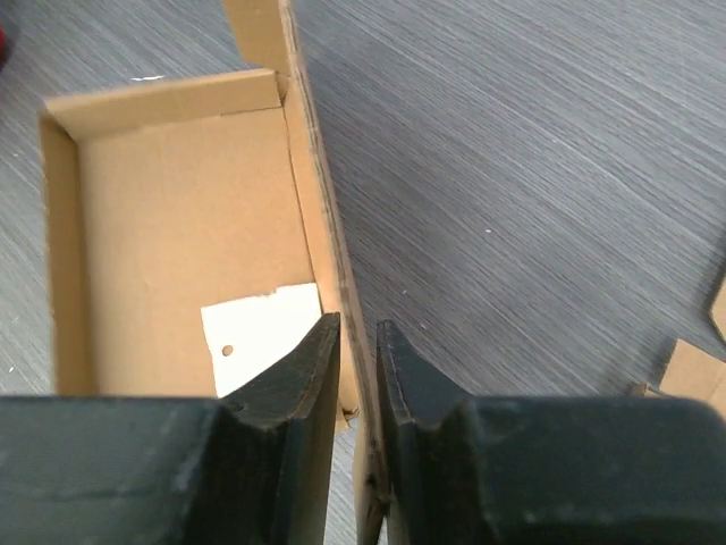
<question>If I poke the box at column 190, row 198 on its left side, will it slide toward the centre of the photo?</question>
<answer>yes</answer>
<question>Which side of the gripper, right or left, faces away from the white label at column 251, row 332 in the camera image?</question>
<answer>right</answer>
